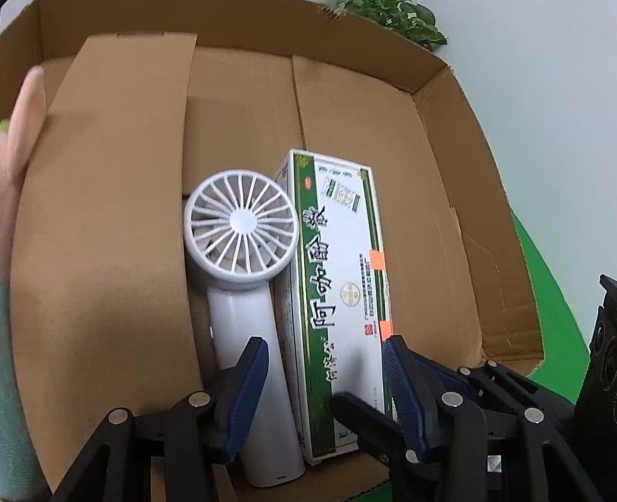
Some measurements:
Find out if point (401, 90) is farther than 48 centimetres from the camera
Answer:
nope
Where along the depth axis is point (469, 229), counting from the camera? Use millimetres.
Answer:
It's 262 millimetres away.
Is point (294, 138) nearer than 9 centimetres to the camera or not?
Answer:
nope
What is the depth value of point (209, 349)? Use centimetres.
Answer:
About 14.0 centimetres from the camera.
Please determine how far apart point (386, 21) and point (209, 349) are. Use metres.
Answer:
Somewhere around 0.913 metres.
